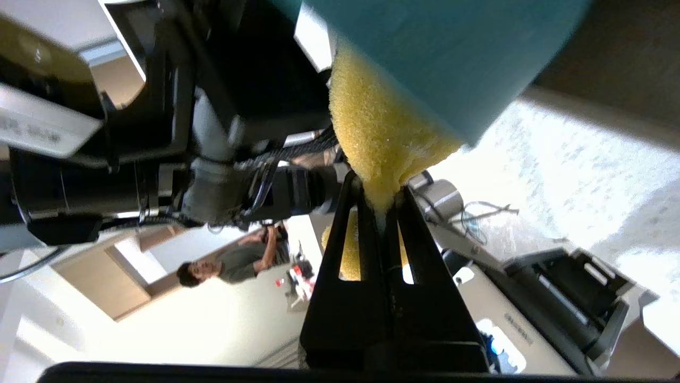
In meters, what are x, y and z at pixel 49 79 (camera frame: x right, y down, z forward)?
(-0.112, -0.042, 0.132)

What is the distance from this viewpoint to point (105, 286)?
316.6 cm

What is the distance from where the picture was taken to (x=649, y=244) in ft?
0.68

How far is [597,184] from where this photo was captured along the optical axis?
21.8 cm

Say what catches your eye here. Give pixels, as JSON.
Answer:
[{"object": "soft sponge", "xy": [374, 133]}]

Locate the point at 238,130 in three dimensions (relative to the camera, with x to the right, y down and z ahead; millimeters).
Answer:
(-39, -23, 133)

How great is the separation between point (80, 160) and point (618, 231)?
1.008 ft

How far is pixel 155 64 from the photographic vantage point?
6.27 inches

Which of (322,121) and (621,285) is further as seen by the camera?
(621,285)

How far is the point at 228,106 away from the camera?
0.14m

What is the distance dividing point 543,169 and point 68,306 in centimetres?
390.6

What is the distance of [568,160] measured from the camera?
0.752 ft

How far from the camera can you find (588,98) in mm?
222

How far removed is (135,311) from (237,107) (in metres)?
3.96

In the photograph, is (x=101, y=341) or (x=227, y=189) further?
(x=101, y=341)

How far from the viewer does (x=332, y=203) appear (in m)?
0.55

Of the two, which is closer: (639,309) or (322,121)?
(322,121)

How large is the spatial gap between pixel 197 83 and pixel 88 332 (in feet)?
13.23
